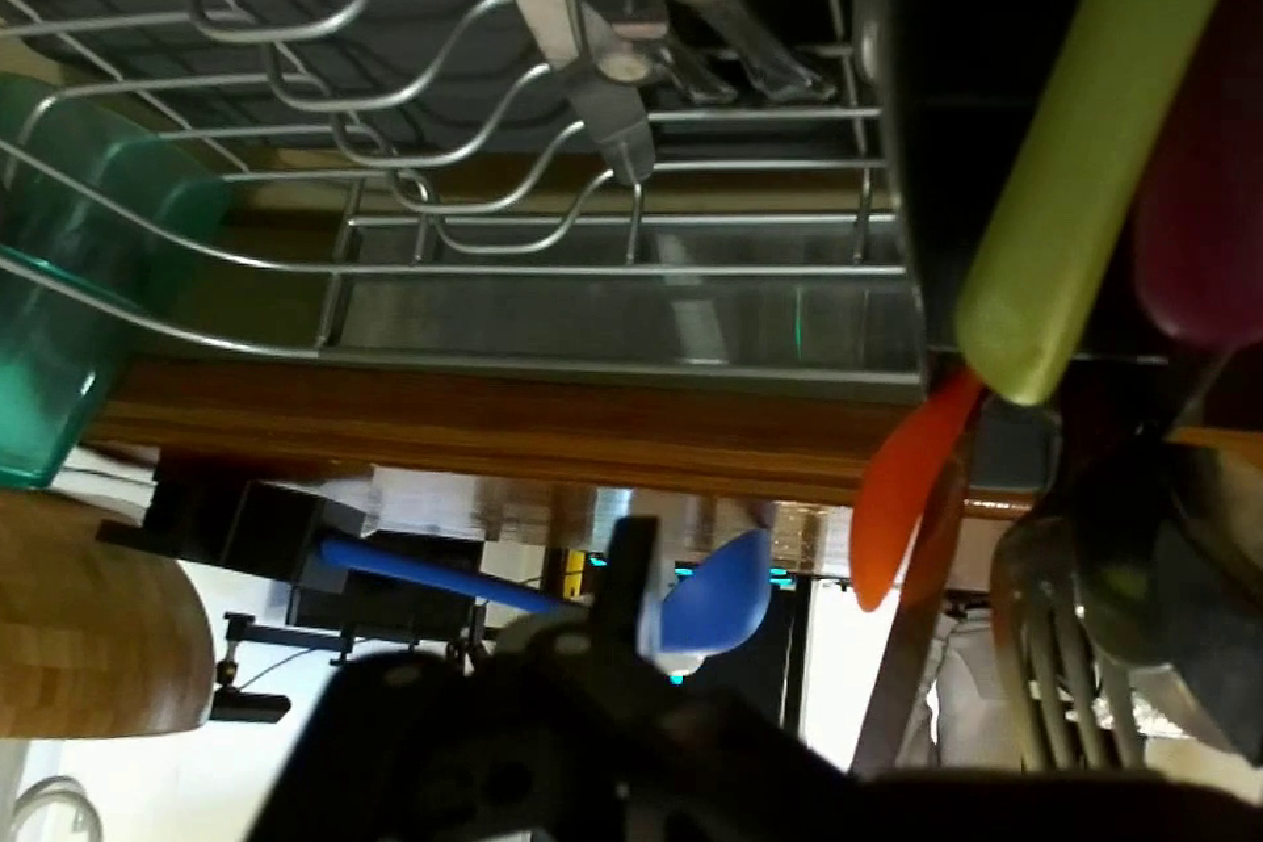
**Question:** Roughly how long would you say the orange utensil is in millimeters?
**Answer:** 53 millimetres.

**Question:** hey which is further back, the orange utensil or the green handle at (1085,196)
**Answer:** The orange utensil.

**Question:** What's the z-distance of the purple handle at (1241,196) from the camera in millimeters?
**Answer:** 106 millimetres.

